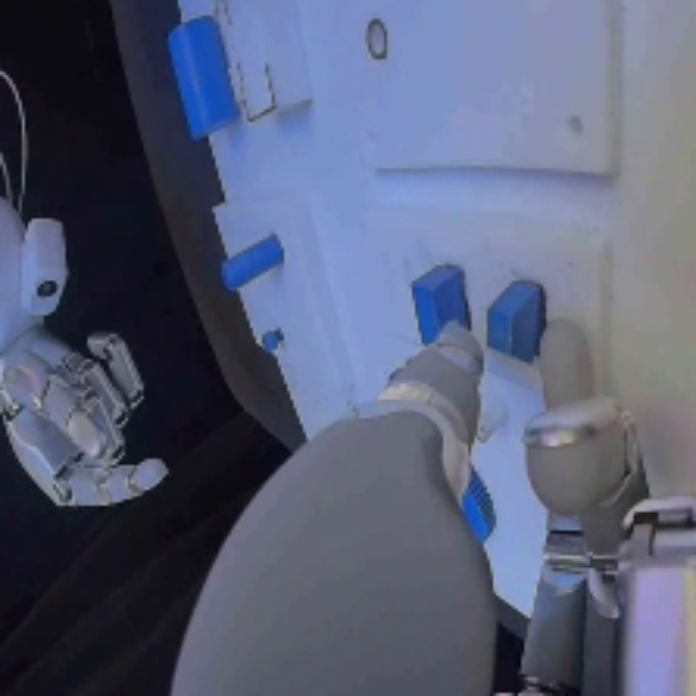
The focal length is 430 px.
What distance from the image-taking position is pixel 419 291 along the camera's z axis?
15.4 cm

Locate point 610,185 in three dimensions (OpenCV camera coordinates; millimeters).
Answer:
(70, -41, 102)

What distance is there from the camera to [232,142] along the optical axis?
316 mm

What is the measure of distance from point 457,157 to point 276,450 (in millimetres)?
952

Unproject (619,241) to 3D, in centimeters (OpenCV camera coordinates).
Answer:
(7.6, -2.8, 10.6)

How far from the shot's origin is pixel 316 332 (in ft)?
0.941

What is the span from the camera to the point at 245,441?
1.116m

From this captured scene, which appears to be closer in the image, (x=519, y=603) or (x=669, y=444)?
(x=669, y=444)

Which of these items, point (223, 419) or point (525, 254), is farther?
point (223, 419)

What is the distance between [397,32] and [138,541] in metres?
1.117

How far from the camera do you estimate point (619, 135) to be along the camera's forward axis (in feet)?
0.310

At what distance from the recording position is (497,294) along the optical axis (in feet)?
0.474

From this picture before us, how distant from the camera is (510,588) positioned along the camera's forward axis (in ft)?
0.783

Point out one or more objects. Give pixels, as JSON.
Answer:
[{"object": "small blue peg", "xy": [469, 507]}]

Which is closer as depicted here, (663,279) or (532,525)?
(663,279)

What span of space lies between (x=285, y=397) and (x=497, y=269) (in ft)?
1.281

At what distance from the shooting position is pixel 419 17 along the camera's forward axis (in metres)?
0.133

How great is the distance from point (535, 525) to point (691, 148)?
0.165m
